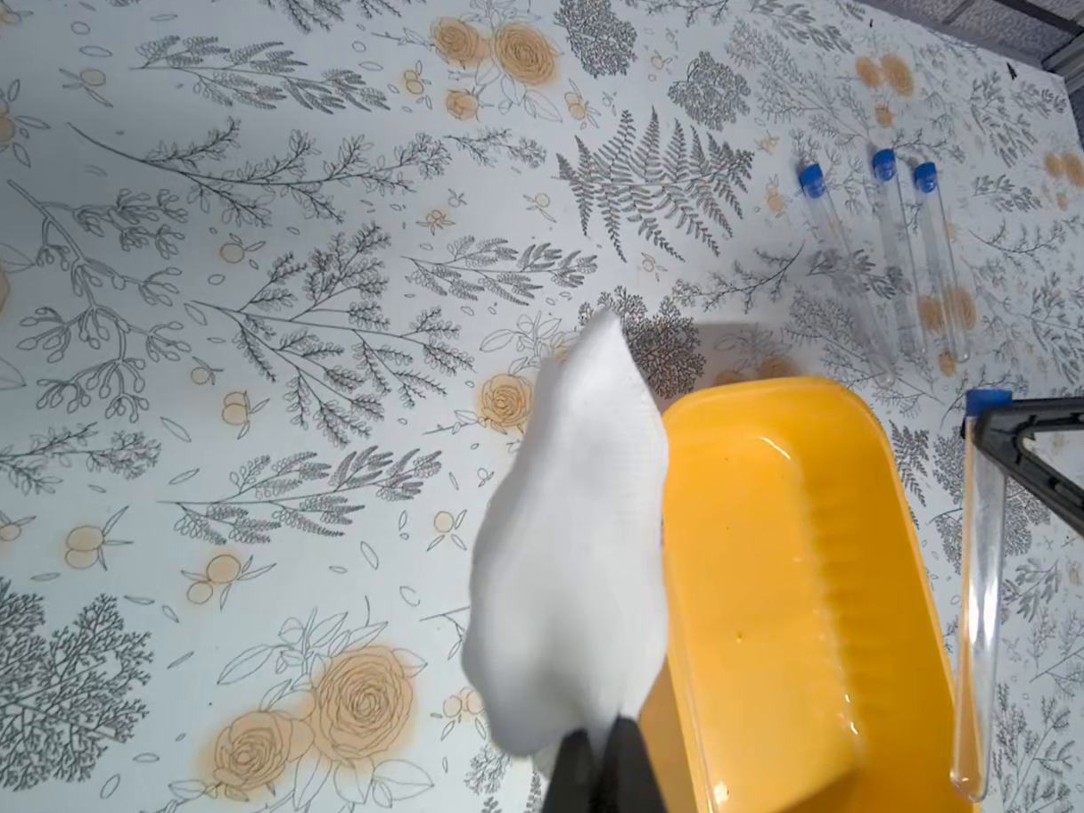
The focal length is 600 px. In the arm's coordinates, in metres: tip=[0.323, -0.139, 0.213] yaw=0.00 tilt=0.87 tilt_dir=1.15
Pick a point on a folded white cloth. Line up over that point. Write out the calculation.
Folded white cloth: at (565, 558)
Where the gripper would land: (400, 654)
Error right in the image ≈ -0.007 m, ignoring height (the point only appears right of the landing spot because of the viewpoint)
Error up in the image ≈ 0.026 m
Image right, in the arm's axes = (cos(yaw), sin(yaw)) = (cos(0.00), sin(0.00)) = (1.000, 0.000)
Image up, in the arm's axes = (-sin(yaw), cos(yaw)) = (0.000, 1.000)
Move = error right × image right + error up × image up = -0.007 × (1.000, 0.000) + 0.026 × (0.000, 1.000) = (-0.007, 0.026) m
New position = tip + move = (0.323, -0.139) + (-0.007, 0.026) = (0.316, -0.113) m
Length of the move = √((-0.007)² + 0.026²) = 0.027 m
Lined up before the move (within 0.02 m)? 0.027 ≥ 0.02, so no
